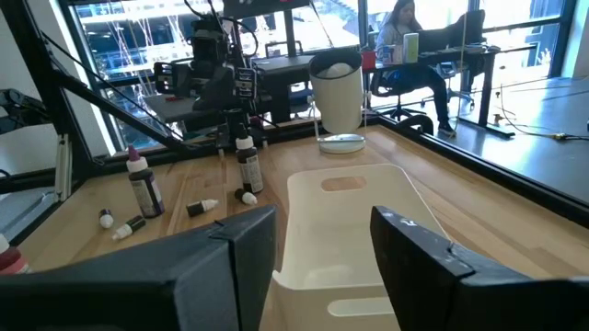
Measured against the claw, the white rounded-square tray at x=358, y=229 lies right.
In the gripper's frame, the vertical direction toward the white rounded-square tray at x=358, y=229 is down.
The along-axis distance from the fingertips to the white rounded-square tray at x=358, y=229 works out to 9 in.
